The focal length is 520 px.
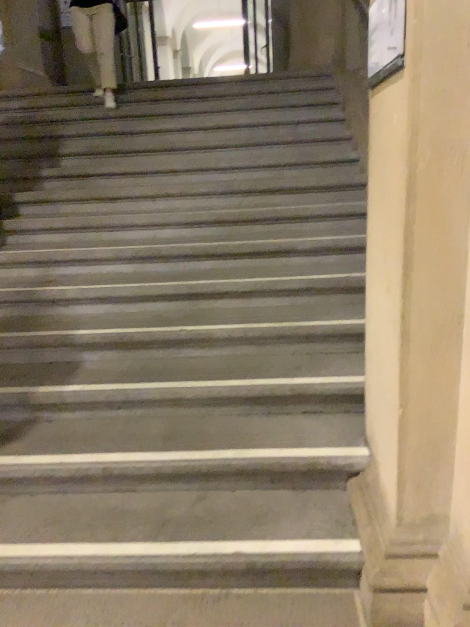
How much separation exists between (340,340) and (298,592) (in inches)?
45.0

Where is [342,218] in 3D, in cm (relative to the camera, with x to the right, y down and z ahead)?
(69, -56, 327)

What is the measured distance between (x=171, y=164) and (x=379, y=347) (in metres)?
2.79

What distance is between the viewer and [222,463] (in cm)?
200

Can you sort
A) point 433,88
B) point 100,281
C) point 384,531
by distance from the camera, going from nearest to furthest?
point 433,88, point 384,531, point 100,281

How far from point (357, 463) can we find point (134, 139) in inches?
132

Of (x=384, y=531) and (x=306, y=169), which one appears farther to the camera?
(x=306, y=169)

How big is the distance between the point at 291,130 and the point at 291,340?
7.89ft

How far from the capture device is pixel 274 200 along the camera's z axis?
137 inches

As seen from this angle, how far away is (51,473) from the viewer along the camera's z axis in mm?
2072

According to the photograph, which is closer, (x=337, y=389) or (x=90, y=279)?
(x=337, y=389)

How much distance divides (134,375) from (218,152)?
2.28 meters

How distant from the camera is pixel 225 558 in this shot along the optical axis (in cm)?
172

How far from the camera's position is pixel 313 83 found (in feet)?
15.9

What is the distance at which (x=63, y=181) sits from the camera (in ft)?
12.7

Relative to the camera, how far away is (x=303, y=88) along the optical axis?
189 inches

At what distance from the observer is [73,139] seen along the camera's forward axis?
448 cm

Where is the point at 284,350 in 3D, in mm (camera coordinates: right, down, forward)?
(238, 208, 2467)

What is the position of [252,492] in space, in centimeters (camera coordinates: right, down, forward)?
(7, 71, 198)

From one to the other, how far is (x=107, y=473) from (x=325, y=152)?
2934mm

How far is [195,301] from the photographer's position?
2.76 metres

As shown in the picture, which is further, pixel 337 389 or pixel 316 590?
pixel 337 389

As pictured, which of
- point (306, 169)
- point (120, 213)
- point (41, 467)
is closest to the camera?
point (41, 467)
